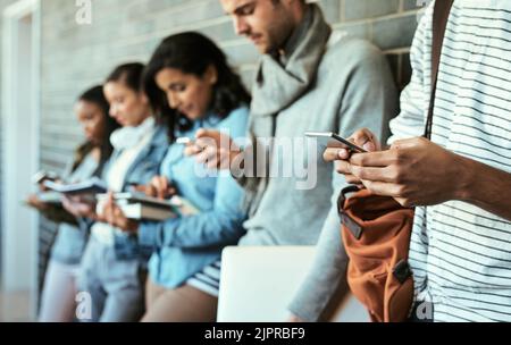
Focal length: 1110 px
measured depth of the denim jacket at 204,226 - 293 centimeters
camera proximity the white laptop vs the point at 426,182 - the point at 426,182
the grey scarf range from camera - 272 centimeters
